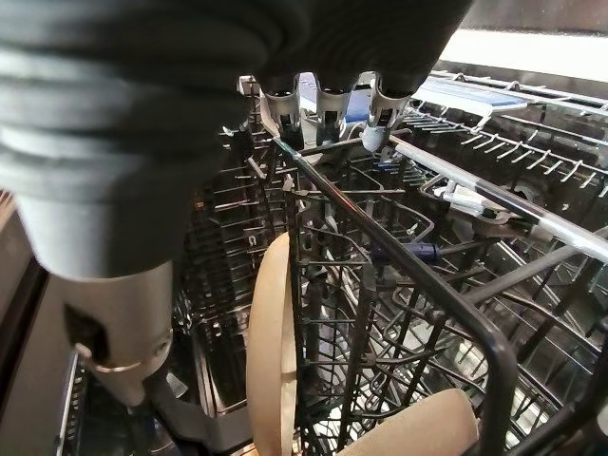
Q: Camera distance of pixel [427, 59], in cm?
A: 8.7
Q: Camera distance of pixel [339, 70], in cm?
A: 9.1
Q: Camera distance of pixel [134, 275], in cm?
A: 6.7
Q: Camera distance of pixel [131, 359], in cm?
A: 8.0
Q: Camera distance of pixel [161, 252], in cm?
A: 6.8
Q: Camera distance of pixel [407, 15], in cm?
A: 7.1
